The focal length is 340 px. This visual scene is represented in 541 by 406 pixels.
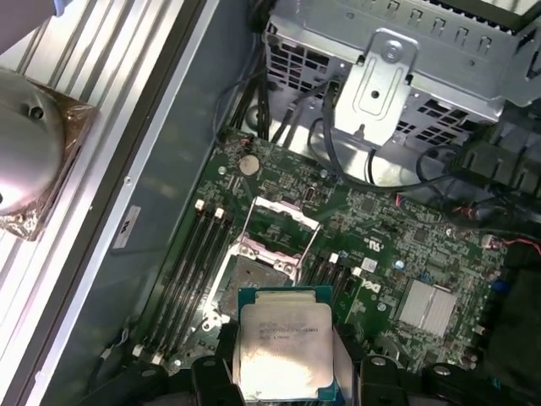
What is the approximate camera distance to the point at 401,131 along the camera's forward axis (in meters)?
0.338

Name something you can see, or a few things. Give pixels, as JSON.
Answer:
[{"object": "cpu cover", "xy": [283, 212]}]

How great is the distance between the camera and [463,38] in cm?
25.6

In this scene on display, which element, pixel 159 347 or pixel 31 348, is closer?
pixel 31 348

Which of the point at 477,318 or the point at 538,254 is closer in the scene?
the point at 538,254

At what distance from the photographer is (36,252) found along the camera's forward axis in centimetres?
35.7

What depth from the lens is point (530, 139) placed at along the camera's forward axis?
25.1 centimetres

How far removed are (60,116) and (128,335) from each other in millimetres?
237

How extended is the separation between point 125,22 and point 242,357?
0.383 metres

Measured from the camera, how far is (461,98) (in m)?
0.256

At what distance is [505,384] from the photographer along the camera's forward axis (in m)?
0.265

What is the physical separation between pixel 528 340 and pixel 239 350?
0.802ft

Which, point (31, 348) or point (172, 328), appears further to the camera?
point (172, 328)

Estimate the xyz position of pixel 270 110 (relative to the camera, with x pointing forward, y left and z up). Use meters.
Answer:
(0.357, -0.002, 0.102)

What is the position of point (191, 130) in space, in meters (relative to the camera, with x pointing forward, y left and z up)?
(0.262, 0.060, 0.060)

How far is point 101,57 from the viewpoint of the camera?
14.60 inches

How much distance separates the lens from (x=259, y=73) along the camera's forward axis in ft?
1.083

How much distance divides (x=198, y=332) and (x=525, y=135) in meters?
0.323
